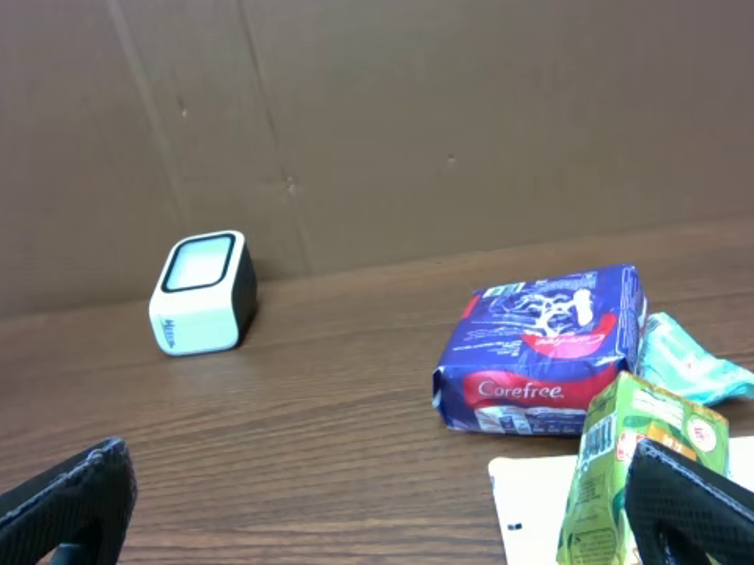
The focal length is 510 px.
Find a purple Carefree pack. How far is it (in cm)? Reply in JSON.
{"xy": [544, 342], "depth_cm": 31.9}
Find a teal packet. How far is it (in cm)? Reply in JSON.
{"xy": [680, 368], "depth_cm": 33.3}
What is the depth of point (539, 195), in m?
0.587
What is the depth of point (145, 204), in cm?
64.1
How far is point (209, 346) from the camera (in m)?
0.520
